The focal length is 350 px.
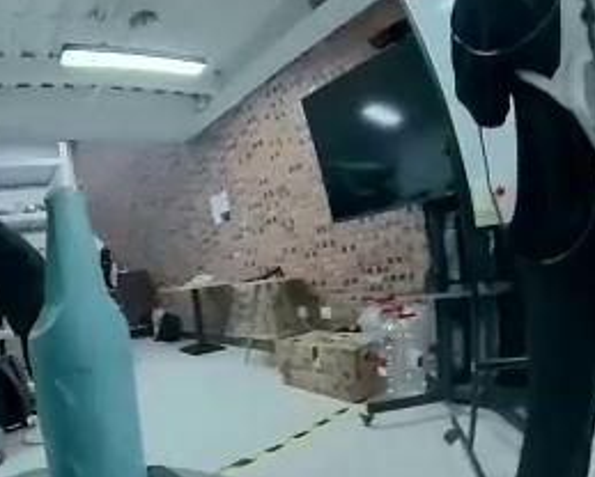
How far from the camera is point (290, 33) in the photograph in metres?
2.91

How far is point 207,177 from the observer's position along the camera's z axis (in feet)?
12.58

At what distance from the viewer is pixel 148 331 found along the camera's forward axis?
4632 mm

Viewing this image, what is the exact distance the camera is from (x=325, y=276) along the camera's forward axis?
115.54 inches

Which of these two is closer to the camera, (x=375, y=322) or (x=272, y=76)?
(x=375, y=322)

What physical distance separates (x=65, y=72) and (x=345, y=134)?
7.768ft

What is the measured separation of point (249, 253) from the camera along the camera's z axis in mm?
3482

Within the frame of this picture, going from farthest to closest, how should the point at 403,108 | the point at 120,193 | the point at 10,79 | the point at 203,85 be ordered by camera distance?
the point at 120,193
the point at 203,85
the point at 10,79
the point at 403,108

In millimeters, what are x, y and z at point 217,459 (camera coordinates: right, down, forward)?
(-263, 932, 1294)

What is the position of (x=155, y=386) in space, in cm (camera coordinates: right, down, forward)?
(-99.6, 112.6, 232.8)

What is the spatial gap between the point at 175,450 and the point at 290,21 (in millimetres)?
3238

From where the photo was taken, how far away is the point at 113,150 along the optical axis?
534.9cm

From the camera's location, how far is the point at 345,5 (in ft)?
8.40

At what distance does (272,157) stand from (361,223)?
1.03 meters

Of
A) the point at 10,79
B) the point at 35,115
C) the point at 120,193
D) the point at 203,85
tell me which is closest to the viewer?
the point at 10,79

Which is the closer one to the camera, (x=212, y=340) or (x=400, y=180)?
(x=400, y=180)

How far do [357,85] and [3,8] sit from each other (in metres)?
2.30

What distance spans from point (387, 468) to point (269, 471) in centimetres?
44.8

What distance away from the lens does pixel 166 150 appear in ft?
14.19

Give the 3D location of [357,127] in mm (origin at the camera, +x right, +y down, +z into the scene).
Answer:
(308, -536, 1840)

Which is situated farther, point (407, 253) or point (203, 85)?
point (203, 85)

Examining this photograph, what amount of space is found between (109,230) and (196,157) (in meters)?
2.95

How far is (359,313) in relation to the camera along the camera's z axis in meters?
2.73
